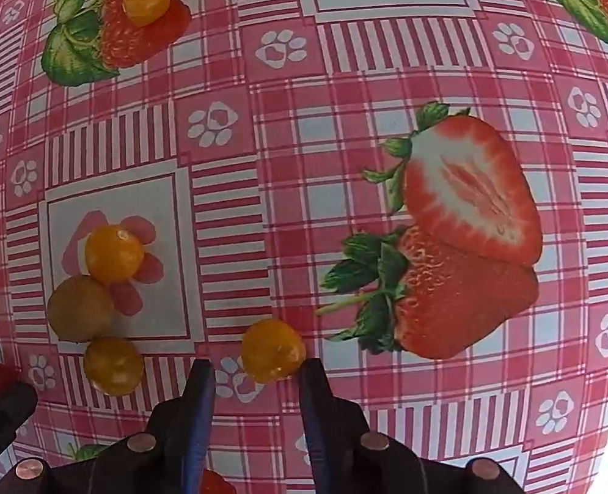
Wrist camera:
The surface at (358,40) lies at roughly 0.129 meters from the camera.
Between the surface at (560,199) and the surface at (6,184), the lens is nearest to the surface at (560,199).
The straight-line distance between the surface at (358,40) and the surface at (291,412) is 0.141 meters.
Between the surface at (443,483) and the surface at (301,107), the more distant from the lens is the surface at (301,107).
